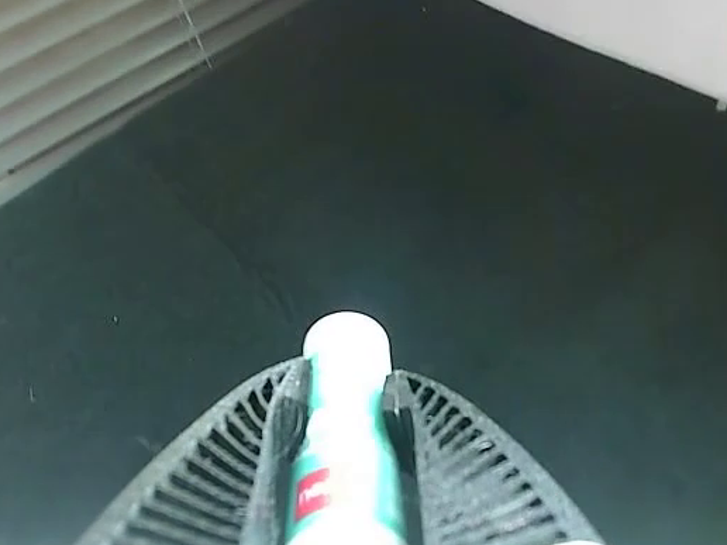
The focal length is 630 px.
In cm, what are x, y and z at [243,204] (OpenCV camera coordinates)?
(-9.0, -5.0, 47.9)

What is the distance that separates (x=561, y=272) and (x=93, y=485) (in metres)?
0.297

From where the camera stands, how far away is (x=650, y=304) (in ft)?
1.164

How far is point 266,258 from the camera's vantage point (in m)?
0.440

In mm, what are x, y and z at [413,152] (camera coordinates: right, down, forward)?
(38, -90, 476)

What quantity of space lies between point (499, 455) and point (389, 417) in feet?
0.081

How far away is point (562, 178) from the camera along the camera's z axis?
429 millimetres

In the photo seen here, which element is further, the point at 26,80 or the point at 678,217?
the point at 26,80

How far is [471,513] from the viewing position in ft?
0.297

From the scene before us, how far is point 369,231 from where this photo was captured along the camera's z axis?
435mm

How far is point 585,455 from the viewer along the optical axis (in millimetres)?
311

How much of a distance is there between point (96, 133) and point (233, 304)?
0.918 feet

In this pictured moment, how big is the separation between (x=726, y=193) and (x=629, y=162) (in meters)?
0.063

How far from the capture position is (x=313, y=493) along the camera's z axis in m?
0.107

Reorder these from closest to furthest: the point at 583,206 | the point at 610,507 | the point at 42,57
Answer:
1. the point at 610,507
2. the point at 583,206
3. the point at 42,57

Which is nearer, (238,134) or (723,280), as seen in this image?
(723,280)

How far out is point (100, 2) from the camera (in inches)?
23.37
